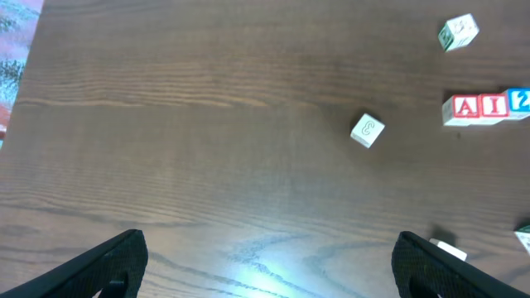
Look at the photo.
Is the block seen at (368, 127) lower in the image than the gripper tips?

No.

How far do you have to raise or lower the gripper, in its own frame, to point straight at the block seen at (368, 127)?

Down by 5.5 centimetres.

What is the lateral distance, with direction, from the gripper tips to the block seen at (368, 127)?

Right by 13.2 centimetres.

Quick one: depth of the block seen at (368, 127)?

34.6 centimetres.

